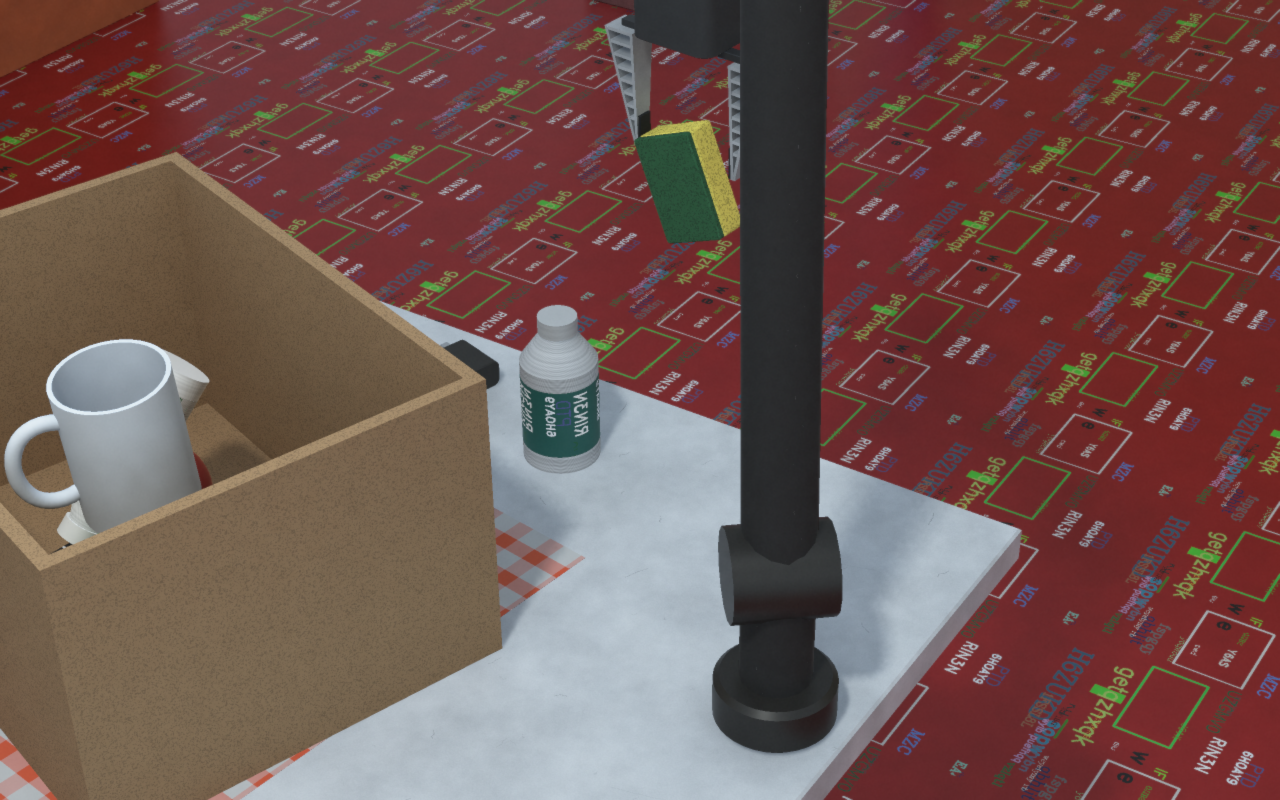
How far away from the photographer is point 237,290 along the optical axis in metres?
1.55

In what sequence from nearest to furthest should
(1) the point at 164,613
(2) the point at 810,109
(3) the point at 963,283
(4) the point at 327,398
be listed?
(2) the point at 810,109
(1) the point at 164,613
(4) the point at 327,398
(3) the point at 963,283

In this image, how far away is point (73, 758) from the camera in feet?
4.09

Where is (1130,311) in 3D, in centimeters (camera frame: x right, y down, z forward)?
(69.2, -12.5, 296.1)

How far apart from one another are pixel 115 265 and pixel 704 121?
0.45 meters

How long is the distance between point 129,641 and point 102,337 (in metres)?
0.43

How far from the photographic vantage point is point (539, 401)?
1566 mm

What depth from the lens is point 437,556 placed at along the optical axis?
1.35m

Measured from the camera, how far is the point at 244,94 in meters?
3.57

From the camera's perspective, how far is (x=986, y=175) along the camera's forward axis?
10.833 feet

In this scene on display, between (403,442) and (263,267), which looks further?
(263,267)

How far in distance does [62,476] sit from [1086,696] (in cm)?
119.4

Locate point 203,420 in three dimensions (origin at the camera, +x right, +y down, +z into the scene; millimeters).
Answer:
(-345, 16, 1658)

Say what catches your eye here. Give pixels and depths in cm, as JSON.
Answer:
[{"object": "mug", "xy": [116, 443], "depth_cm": 124.1}, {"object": "sponge", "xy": [688, 182], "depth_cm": 157.3}]

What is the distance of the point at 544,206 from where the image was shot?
3233 mm

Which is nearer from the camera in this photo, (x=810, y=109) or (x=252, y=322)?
(x=810, y=109)

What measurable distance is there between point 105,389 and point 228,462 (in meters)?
0.32

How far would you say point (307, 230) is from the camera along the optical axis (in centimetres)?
317.8
